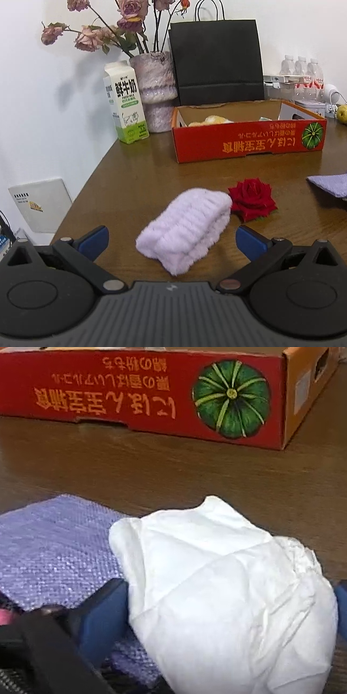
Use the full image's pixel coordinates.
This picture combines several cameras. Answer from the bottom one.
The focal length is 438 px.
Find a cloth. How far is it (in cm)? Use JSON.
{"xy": [231, 608], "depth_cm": 11.8}
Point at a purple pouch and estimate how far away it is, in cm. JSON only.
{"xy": [44, 549], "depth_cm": 18.7}
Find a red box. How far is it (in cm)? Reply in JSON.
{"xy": [138, 396], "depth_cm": 33.1}
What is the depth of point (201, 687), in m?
0.109
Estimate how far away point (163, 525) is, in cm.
16.1
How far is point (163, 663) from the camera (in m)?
0.113
